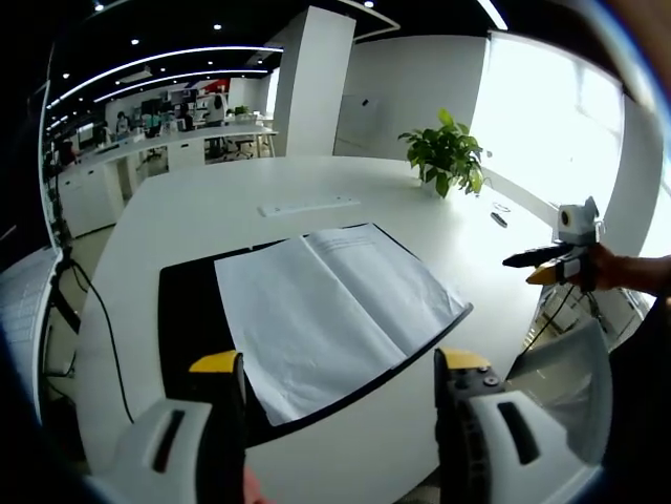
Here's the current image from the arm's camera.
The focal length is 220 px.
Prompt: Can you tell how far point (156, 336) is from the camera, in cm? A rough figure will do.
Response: approx. 21 cm

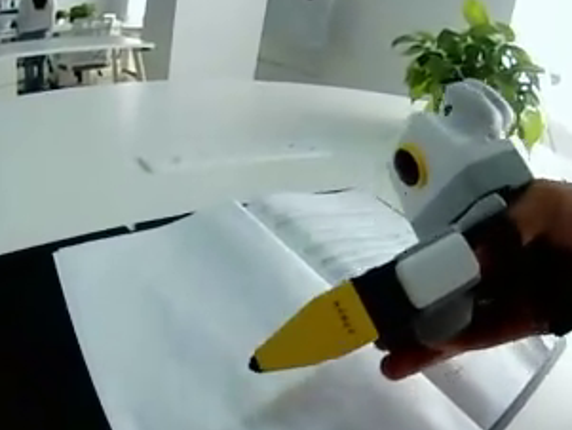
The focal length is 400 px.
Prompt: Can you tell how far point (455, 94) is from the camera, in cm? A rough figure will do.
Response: approx. 21 cm

